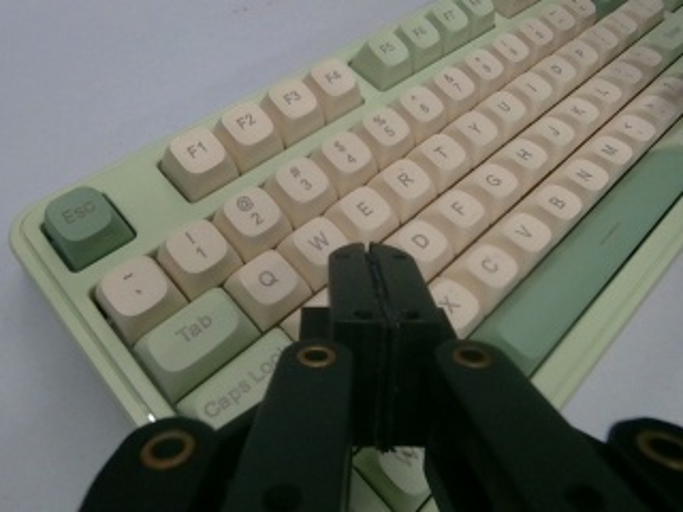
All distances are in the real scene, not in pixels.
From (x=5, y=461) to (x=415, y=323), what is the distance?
122 mm

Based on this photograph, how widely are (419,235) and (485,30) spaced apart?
0.120 m

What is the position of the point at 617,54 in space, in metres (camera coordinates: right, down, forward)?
(0.125, -0.091, 0.214)

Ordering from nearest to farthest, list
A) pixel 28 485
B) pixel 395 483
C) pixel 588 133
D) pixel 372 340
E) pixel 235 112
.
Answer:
1. pixel 372 340
2. pixel 395 483
3. pixel 28 485
4. pixel 235 112
5. pixel 588 133

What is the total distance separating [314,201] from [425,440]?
3.21 inches

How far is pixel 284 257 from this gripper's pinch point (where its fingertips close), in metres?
0.029

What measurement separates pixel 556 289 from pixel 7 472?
0.161 meters

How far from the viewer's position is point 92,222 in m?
0.121

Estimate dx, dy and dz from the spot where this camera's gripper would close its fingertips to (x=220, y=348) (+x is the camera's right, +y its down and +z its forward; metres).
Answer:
(-0.034, 0.016, 0.000)

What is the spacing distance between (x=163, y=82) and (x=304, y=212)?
12.0 centimetres

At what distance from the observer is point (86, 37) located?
0.724ft

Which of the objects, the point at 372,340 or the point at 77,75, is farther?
the point at 77,75

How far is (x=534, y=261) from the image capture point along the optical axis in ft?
0.469

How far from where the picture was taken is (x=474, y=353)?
0.071 meters

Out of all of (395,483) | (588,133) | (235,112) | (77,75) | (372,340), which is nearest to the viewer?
(372,340)

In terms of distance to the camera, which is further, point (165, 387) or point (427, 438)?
point (165, 387)

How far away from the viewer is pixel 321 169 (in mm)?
144

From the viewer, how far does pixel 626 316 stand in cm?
14.4

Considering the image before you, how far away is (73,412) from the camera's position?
130 millimetres

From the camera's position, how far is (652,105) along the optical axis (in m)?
0.190

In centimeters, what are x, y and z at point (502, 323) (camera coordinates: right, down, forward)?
(4.4, 1.9, 13.0)

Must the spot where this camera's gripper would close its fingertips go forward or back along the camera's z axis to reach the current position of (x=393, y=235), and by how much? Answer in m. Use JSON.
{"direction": "forward", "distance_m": 0.028}

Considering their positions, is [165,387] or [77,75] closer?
[165,387]

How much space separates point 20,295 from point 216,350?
82 mm

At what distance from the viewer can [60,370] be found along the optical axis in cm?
13.5

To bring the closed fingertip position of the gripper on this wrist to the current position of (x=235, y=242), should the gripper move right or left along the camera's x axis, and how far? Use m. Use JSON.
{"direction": "left", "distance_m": 0.034}

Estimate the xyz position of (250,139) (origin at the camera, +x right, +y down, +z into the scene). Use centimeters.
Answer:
(-2.9, -3.7, 14.5)
